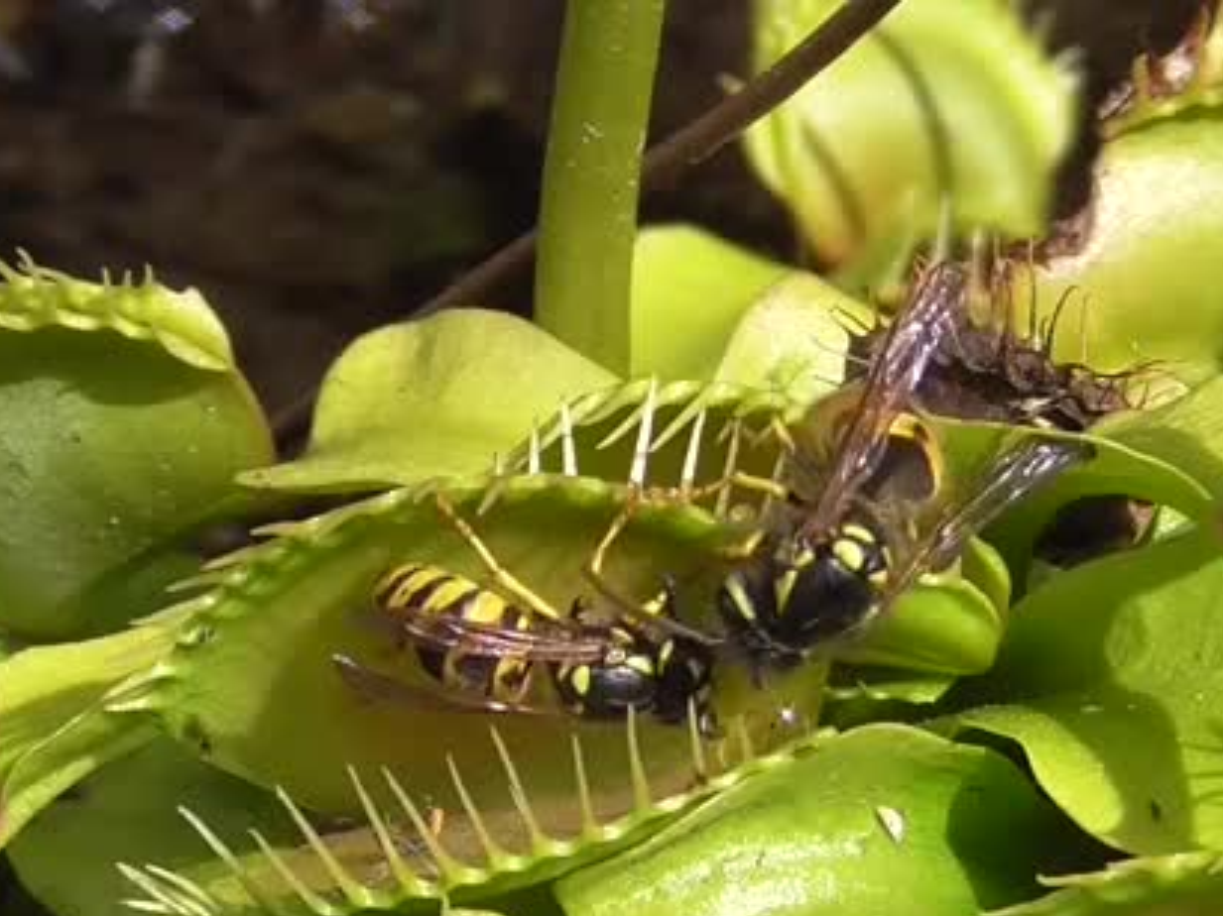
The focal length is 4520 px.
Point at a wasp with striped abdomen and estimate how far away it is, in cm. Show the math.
Position in the image: (864, 498)
Edge pixels: (739, 646), (965, 278)
Size in the image = √((965 − 739)² + (646 − 278)²) = 432 px
Actual size ≈ 1.7 cm
Depth = focal length × actual size / size in the image = 4520 × 1.7 / 432 = 17.8 cm
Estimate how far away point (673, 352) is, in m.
0.215
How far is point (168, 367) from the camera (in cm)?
19.6
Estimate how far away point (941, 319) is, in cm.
18.9
